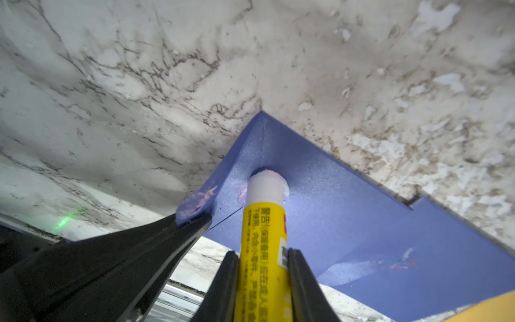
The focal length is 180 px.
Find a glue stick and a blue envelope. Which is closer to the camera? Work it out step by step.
Glue stick: pixel (263, 294), depth ≈ 6.1 cm
Blue envelope: pixel (405, 258), depth ≈ 13.8 cm
Comparison: 6.1 < 13.8
Closer to the camera: glue stick
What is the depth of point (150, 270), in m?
0.089
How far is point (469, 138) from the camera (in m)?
0.093
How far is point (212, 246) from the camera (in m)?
0.168
